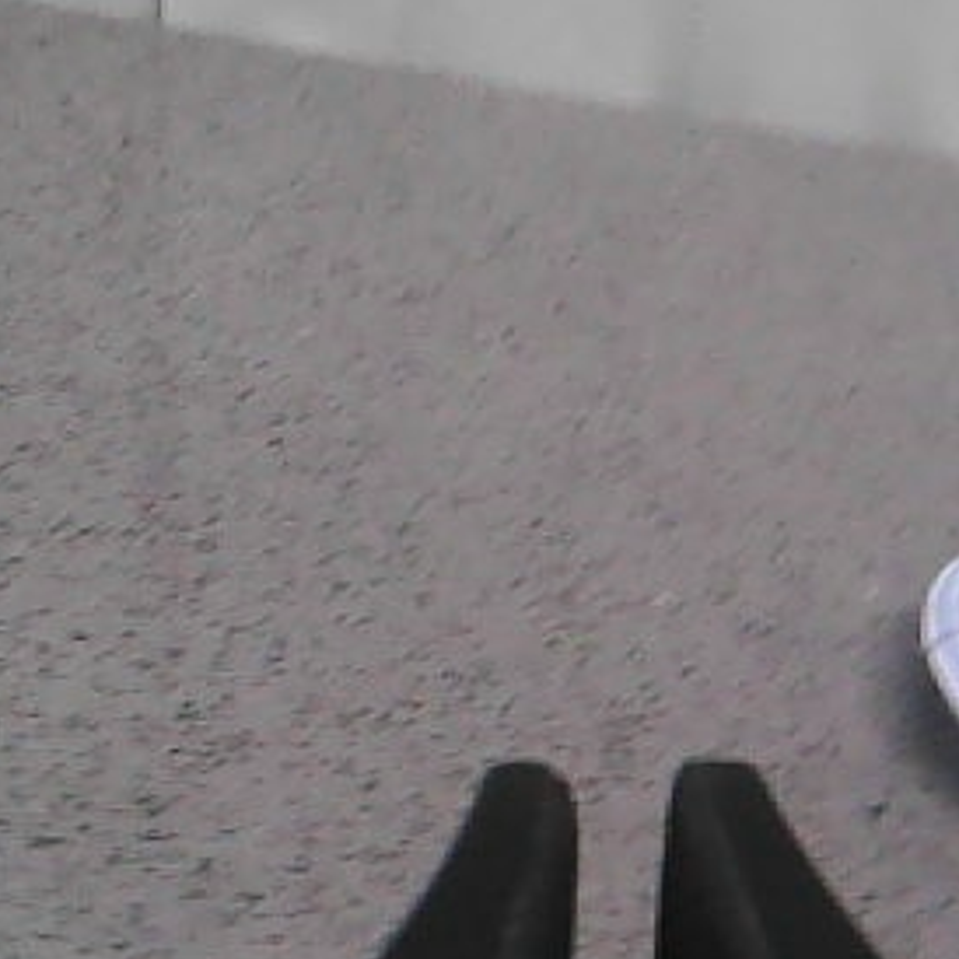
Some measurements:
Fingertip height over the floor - 15.6 centimeters.
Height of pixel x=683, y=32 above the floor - 2.8 centimeters.
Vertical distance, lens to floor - 24.5 centimeters.
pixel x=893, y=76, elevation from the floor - 2.6 centimeters.
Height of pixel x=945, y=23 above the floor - 4.8 centimeters.
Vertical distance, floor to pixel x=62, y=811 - 0.0 centimeters.
